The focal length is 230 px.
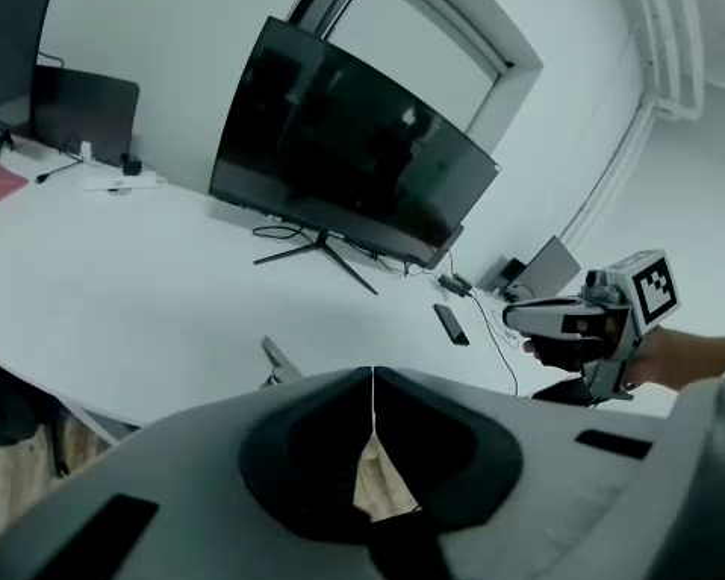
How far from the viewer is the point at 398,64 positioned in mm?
588

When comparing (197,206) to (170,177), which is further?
(170,177)

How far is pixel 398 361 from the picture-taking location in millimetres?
492

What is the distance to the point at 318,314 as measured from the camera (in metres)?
0.476

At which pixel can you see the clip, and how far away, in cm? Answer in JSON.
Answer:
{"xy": [279, 361], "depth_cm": 35.4}

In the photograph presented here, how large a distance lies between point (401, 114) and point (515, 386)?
2.715 feet

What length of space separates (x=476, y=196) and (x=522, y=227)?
2.687 feet

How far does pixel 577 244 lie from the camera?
1.259m

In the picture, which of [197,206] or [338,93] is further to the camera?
[197,206]

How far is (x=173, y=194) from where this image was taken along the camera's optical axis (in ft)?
1.588

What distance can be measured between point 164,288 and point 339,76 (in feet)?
1.576

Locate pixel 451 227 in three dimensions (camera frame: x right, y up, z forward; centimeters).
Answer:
(25.3, 17.2, 60.2)

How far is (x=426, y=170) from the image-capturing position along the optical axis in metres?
0.464

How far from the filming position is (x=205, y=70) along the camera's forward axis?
16.86 inches

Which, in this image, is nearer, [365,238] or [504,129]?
[365,238]

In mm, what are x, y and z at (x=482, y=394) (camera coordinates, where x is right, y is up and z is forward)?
(44, -40, 77)

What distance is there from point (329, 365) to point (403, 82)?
0.957 m

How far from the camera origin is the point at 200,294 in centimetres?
35.8
